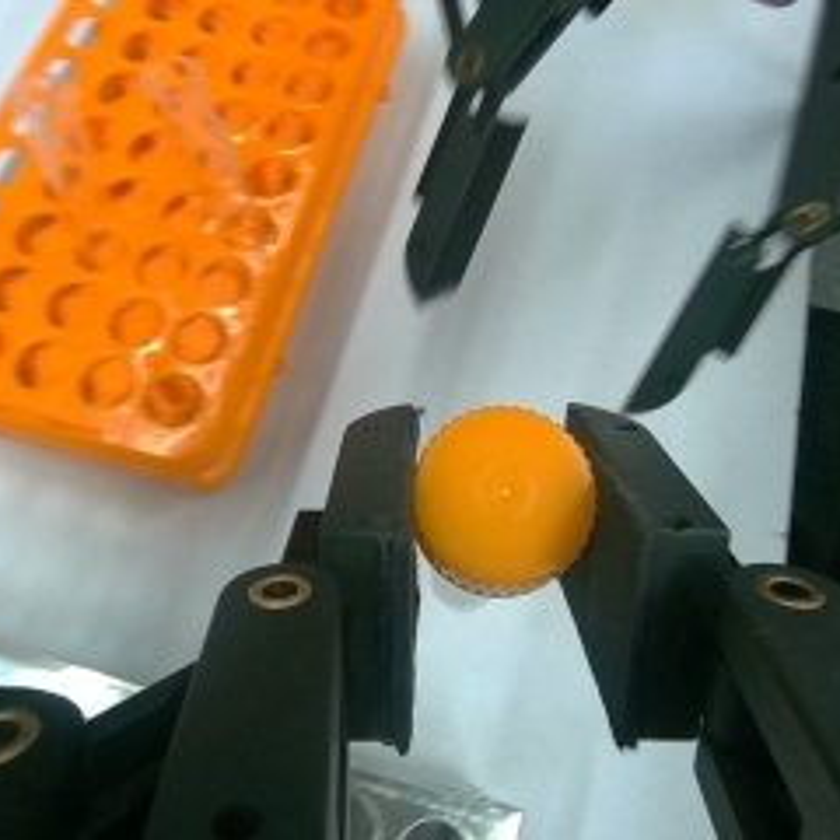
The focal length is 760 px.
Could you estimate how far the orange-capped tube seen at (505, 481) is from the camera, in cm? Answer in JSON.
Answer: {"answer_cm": 8.3}
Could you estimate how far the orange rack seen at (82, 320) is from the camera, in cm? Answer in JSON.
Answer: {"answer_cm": 25.2}
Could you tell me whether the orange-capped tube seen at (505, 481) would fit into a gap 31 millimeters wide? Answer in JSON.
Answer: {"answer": true}
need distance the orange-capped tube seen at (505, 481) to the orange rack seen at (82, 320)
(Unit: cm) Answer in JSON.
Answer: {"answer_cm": 21.1}
